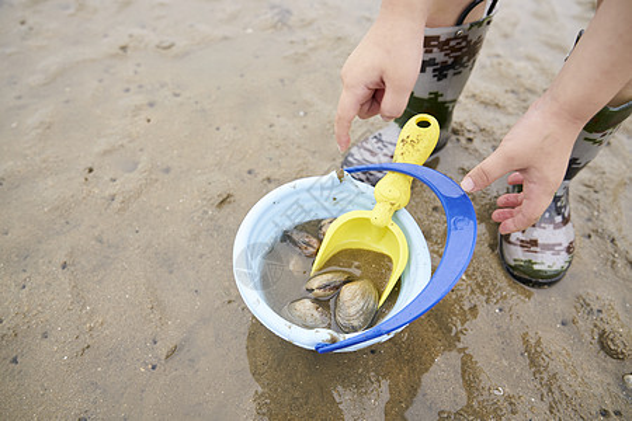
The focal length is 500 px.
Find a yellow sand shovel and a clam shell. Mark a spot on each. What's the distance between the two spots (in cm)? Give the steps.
Yellow sand shovel: at (385, 205), depth ≈ 43.5 cm
Clam shell: at (356, 305), depth ≈ 43.2 cm
Gap across the image ≈ 9.1 cm
Depth gap = 43.5 - 43.2 = 0.3 cm
Distance = √(gap across the image² + depth gap²) = √(9.1² + 0.3²) = 9.1 cm
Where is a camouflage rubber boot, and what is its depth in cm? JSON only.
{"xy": [427, 91], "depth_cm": 53.2}
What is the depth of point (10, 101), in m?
0.643
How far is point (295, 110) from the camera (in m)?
0.654
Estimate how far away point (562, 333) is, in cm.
47.1
